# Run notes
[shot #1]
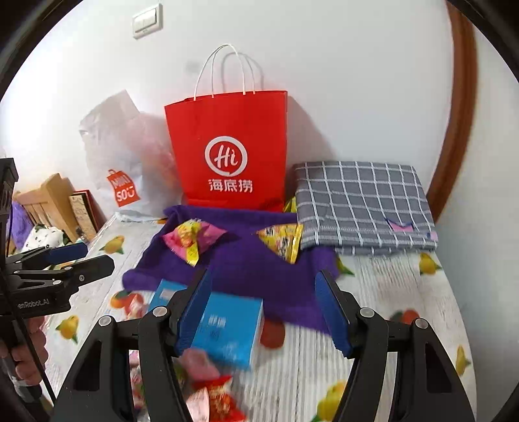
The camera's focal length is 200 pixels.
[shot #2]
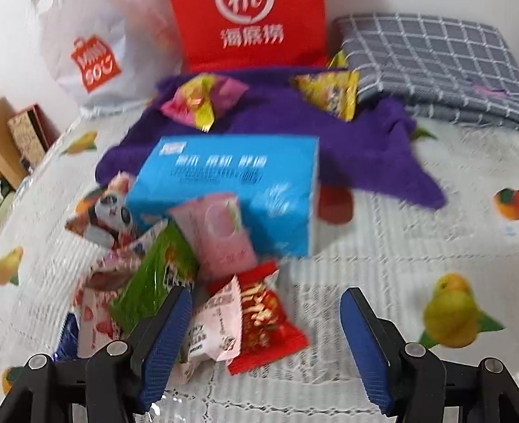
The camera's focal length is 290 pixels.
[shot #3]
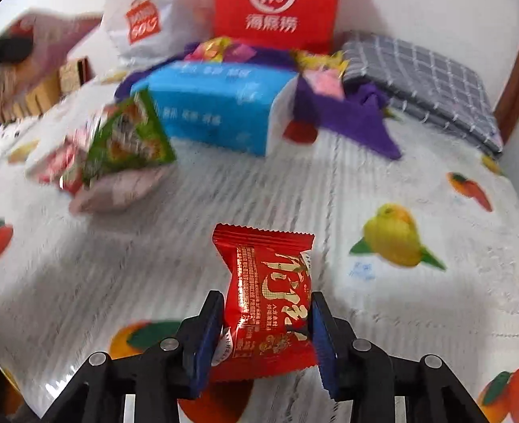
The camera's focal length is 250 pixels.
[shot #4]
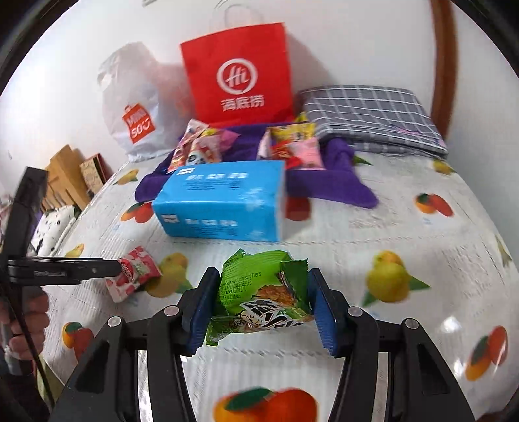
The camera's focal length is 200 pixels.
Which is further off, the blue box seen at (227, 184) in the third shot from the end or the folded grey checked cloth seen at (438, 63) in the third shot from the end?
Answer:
The folded grey checked cloth is the more distant one.
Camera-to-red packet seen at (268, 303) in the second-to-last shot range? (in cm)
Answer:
Close to 9.8 cm.
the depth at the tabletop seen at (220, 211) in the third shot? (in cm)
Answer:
Around 17.5 cm.
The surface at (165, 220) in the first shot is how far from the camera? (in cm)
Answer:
Looks like 46.5 cm.
